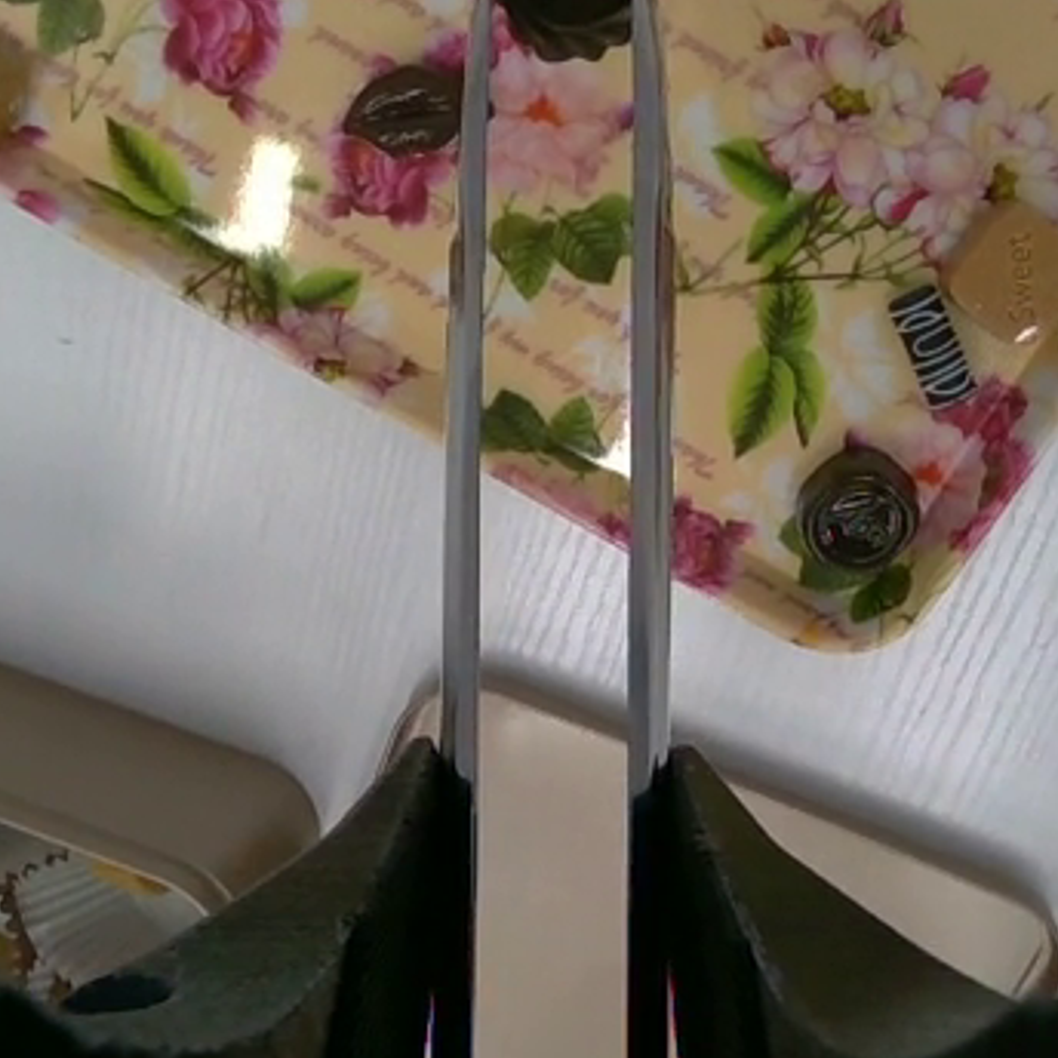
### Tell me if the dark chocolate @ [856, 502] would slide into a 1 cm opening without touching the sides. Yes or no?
No

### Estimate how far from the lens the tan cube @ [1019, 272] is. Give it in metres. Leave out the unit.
0.250

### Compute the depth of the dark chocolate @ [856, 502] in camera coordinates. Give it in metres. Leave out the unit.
0.269

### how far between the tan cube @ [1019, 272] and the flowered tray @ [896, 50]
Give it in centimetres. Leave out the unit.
5.2

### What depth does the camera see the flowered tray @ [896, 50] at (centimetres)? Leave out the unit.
24.8

